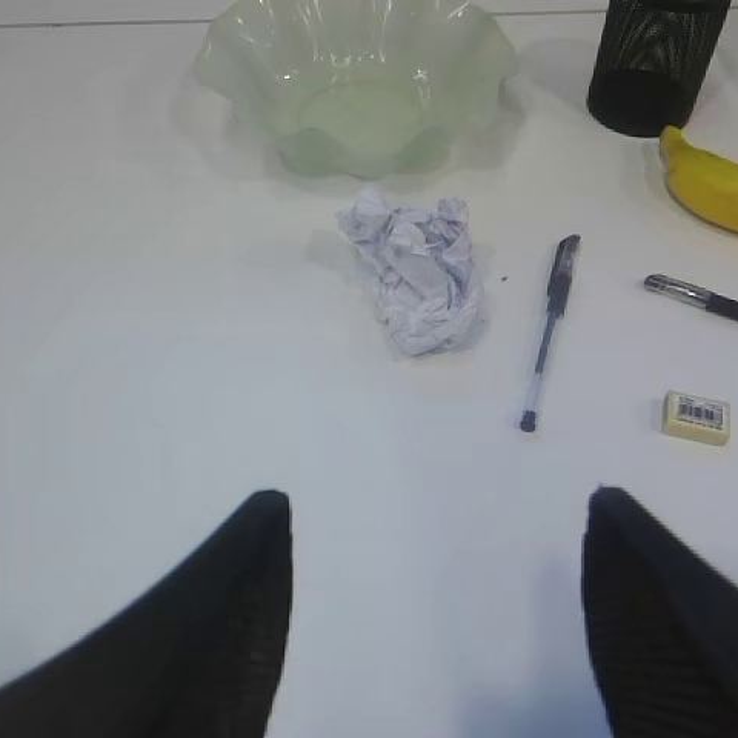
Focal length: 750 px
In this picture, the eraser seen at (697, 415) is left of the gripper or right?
right
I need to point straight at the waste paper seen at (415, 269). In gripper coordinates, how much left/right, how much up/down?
left by 0.009 m; down by 0.039 m
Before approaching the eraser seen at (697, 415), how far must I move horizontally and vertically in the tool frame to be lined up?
right by 0.139 m; down by 0.105 m
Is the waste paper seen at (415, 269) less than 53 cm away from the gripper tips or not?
yes
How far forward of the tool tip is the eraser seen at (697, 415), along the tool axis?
0.258 m
